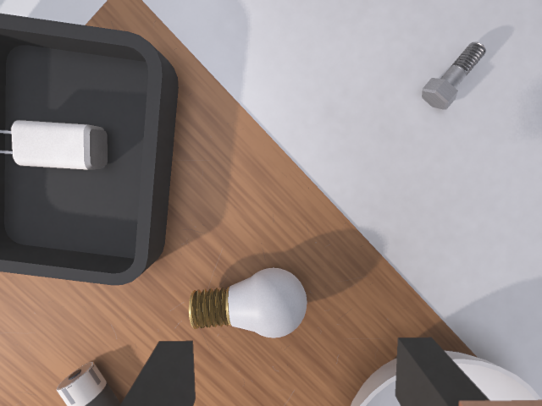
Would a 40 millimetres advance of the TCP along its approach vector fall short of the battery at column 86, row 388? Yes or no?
yes
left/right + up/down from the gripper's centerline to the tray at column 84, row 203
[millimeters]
left 140 / up 48
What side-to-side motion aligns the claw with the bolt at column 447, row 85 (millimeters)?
right 103
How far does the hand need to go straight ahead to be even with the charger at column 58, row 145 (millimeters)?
83
